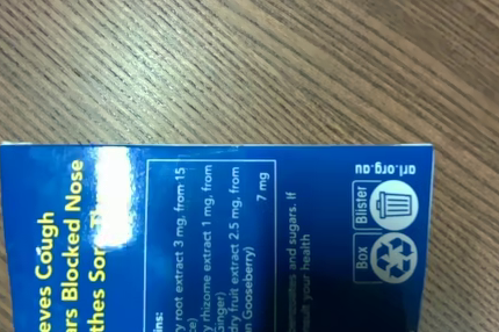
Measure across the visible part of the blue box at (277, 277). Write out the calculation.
True size ≈ 7.6 cm
Edge pixels: (10, 277), (423, 278)
Size in pixels = √((423 − 10)² + (278 − 277)²) = 413 px
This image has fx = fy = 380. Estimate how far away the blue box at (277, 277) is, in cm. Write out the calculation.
Distance = focal length × true size / size in pixels = 380 × 7.6 / 413 = 7.0 cm
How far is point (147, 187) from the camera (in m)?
0.068
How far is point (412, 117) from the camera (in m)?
0.099
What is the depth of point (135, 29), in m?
0.102
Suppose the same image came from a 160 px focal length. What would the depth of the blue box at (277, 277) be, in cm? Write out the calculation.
Distance = focal length × true size / size in pixels = 160 × 7.6 / 413 = 2.9 cm
